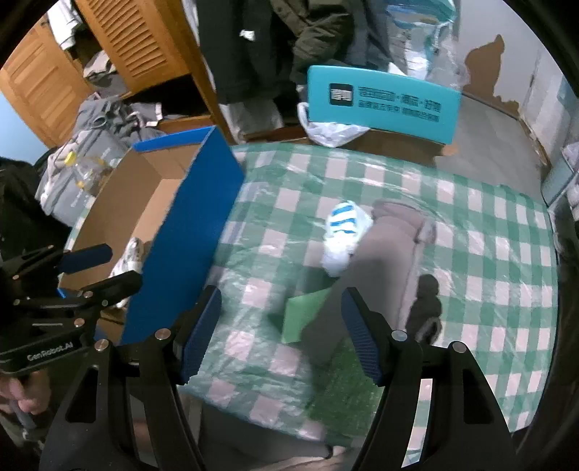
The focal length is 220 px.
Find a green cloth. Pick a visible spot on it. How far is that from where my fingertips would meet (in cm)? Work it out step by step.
Where the fingertips would meet: pixel (282, 296), depth ≈ 12.9 cm
Green cloth: pixel (304, 315), depth ≈ 25.5 cm
Forward = object depth - fingertip depth = 25.5 - 12.9 = 12.6 cm
Right of the fingertips ≈ 2.8 cm
Down from the fingertips ≈ 6.0 cm
Distance = √(forward² + right² + down²) = √(12.6² + 2.8² + 6.0²) = 14.2 cm
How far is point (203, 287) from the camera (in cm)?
28.5
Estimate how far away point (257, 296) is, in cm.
27.1
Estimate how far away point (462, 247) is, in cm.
24.3
